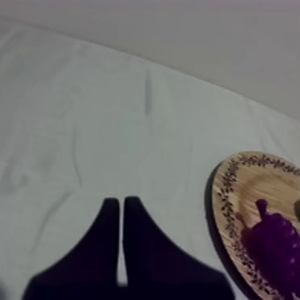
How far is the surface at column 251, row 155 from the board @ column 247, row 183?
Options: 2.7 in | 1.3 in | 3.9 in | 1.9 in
2.7 in
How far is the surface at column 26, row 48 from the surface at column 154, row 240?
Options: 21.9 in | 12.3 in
21.9 in
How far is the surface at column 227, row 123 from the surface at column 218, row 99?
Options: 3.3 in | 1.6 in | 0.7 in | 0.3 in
3.3 in
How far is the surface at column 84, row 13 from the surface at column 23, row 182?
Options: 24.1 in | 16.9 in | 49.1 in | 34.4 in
16.9 in
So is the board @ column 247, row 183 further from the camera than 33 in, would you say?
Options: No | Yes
No
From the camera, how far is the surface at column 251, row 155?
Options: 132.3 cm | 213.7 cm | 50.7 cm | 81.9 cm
50.7 cm
